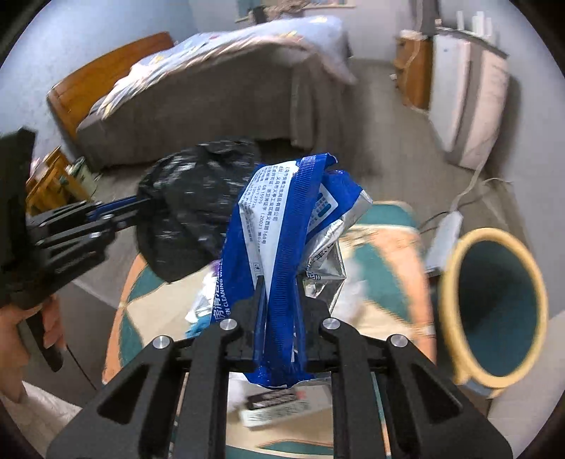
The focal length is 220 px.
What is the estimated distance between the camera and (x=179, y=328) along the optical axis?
28.1 cm

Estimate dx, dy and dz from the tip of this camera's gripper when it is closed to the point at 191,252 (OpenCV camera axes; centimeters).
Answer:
(-7.5, -1.9, 4.2)

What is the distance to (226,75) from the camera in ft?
1.891

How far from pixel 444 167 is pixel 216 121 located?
3.138 feet

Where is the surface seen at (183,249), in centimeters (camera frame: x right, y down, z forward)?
(-8.1, 1.5, 17.0)

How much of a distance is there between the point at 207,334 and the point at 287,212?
2.70 inches

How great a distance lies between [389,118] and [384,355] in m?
1.293

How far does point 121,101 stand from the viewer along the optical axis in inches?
29.85

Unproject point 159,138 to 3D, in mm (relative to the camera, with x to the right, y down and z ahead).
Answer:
(-595, -457, 886)

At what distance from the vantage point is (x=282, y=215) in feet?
0.363

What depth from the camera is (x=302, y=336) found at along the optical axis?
0.243 ft

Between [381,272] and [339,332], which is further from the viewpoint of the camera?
[381,272]

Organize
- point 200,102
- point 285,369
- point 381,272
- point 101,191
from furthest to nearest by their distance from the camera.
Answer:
1. point 101,191
2. point 200,102
3. point 381,272
4. point 285,369

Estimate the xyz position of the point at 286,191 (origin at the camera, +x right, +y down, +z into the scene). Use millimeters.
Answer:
(4, -21, 113)

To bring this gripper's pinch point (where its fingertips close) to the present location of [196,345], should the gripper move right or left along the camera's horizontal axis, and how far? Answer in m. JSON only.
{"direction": "left", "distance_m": 0.030}

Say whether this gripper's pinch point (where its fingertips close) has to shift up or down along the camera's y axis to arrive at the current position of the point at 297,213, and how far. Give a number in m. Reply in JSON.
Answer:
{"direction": "up", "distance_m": 0.046}

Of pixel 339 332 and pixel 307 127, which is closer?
pixel 339 332

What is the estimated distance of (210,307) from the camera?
0.938 ft

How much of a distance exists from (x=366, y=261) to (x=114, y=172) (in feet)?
5.751

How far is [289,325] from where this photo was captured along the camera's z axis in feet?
0.350

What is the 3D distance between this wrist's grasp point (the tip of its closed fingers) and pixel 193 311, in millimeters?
225

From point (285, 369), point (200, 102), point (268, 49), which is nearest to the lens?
point (285, 369)

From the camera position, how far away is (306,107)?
0.560 m

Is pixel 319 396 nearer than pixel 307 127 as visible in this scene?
Yes

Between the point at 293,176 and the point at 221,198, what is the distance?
3.15 inches

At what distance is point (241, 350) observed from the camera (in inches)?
2.66

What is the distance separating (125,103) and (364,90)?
1600mm
